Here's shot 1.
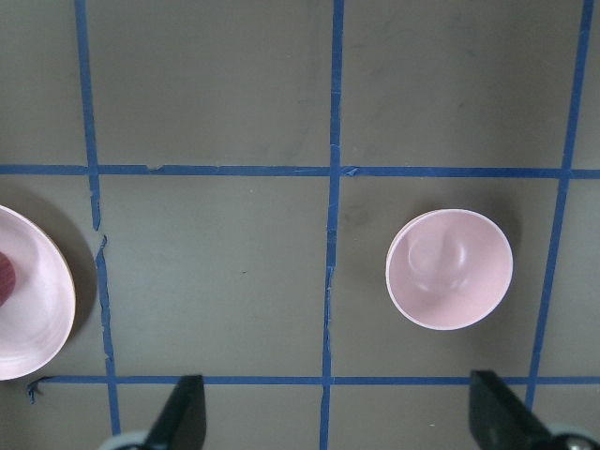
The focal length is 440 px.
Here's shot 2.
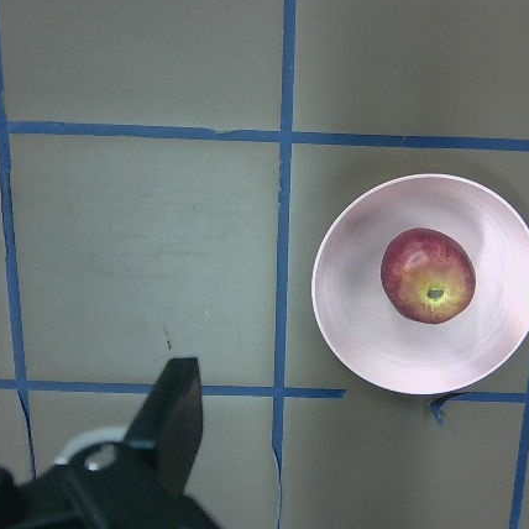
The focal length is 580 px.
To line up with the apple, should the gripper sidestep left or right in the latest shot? Right
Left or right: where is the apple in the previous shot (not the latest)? Left
